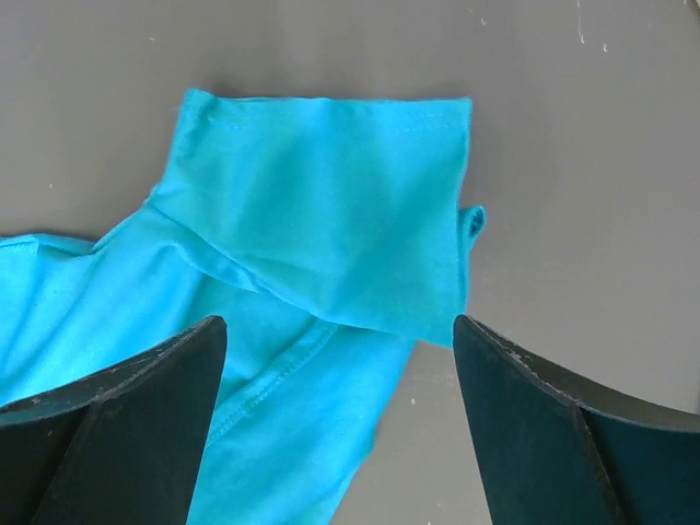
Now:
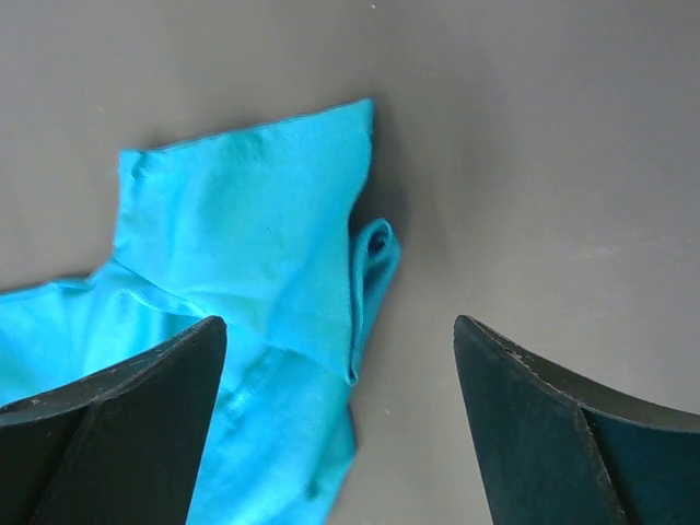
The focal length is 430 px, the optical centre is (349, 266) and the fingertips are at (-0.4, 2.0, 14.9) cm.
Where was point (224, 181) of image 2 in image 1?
[305, 145]
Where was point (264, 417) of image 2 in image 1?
[298, 402]
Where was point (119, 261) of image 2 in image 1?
[161, 210]
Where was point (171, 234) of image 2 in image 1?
[232, 190]
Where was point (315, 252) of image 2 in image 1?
[400, 233]
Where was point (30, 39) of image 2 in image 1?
out of view
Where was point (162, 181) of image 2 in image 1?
[231, 131]
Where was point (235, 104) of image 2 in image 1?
[325, 73]
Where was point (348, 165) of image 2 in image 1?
[444, 156]
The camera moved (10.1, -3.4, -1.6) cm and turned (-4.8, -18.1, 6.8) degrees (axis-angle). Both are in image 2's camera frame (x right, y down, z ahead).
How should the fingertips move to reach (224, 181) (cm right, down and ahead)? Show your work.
In image 1: (305, 145)
Lens distortion: small
Without the rotation = (305, 145) rotated by (4.8, 18.1, -6.8) degrees = (426, 101)
Parallax in x = 426 - 224 = 202 px
Pixels from centre = 426 - 349 = 77 px
Depth = (focal length · move right - pixels from centre · move ahead) / parallax = (430 · 10.1 - 77 · (-1.6)) / 202 = (4343 - (-123.2)) / 202 = 4466.2 / 202 = 22.1 cm
Right of the camera = (x - centre x) · depth / focal length = (224 - 349) · 22.1 / 430 = -6.4 cm
Down from the camera = (y - centre y) · depth / focal length = (181 - 266) · 22.1 / 430 = -4.4 cm
From the fingertips = (right, down, depth) - fingertips = (-6.4, -4.4, 22.1) - (-0.4, 2.0, 14.9) = (-6.0, -6.4, 7.2) cm
Between the fingers? no
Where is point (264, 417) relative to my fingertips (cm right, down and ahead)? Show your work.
In image 1: (298, 402)
Lens distortion: small
Without the rotation = (298, 402) rotated by (4.8, 18.1, -6.8) degrees = (449, 362)
Parallax in x = 449 - 264 = 185 px
Pixels from centre = 449 - 349 = 100 px
Depth = (focal length · move right - pixels from centre · move ahead) / parallax = (430 · 10.1 - 100 · (-1.6)) / 185 = (4343 - (-160)) / 185 = 4503 / 185 = 24.3 cm
Right of the camera = (x - centre x) · depth / focal length = (264 - 349) · 24.3 / 430 = -4.8 cm
Down from the camera = (y - centre y) · depth / focal length = (417 - 266) · 24.3 / 430 = 8.5 cm
From the fingertips = (right, down, depth) - fingertips = (-4.8, 8.5, 24.3) - (-0.4, 2.0, 14.9) = (-4.4, 6.5, 9.4) cm
Between the fingers? no
